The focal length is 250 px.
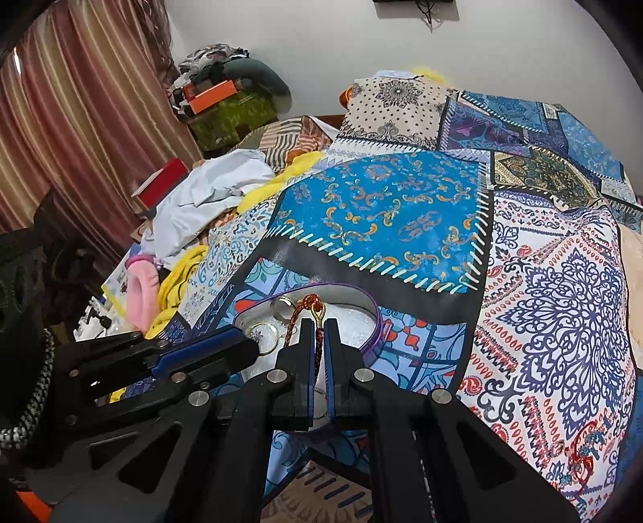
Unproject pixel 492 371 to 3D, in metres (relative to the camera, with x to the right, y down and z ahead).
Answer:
(0.097, 0.057, 0.100)

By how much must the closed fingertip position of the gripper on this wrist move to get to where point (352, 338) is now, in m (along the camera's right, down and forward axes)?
(0.023, 0.008, 0.019)

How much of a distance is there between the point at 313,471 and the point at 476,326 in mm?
134

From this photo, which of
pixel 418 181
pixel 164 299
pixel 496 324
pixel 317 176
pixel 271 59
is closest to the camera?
pixel 496 324

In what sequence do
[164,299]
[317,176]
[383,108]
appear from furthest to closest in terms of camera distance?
[164,299] → [383,108] → [317,176]

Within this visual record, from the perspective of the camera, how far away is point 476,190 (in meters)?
0.214

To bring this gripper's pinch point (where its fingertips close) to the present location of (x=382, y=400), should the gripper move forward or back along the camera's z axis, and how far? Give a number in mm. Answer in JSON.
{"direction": "back", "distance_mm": 64}

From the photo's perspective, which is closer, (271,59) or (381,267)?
(381,267)

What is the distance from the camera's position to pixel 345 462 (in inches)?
4.06

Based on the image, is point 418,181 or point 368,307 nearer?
point 368,307

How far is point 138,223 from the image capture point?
1354mm

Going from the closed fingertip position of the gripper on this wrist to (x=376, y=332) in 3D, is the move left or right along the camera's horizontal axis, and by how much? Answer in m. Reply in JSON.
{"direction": "right", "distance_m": 0.036}

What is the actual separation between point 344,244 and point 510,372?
0.562ft

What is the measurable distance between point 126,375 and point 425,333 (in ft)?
0.629

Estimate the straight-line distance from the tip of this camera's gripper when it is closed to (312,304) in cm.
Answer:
1.7

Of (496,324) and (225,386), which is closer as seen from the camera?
(496,324)

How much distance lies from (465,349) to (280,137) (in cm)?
98.6

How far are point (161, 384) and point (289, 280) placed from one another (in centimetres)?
14.1

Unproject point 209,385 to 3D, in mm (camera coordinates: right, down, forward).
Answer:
(-49, 56, 100)

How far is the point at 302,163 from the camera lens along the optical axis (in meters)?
0.495

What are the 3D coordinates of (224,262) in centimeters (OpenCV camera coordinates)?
(-10.9, -0.5, 28.9)

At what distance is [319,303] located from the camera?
131 mm

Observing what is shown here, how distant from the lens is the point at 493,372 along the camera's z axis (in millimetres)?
99

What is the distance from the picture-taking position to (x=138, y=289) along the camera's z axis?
0.541 meters

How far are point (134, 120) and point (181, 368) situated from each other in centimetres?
180.7

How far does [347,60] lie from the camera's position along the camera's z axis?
1.029 metres

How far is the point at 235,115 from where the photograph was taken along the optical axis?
1211mm
